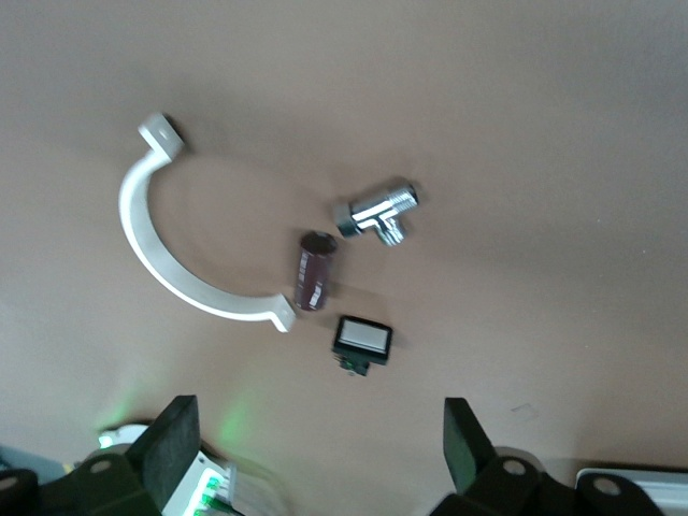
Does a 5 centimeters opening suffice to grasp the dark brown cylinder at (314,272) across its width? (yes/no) yes
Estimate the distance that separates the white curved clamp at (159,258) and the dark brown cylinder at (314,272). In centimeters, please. ~14.5 centimeters
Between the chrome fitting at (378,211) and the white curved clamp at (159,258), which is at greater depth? the white curved clamp
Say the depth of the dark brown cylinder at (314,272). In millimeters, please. ~319 millimeters
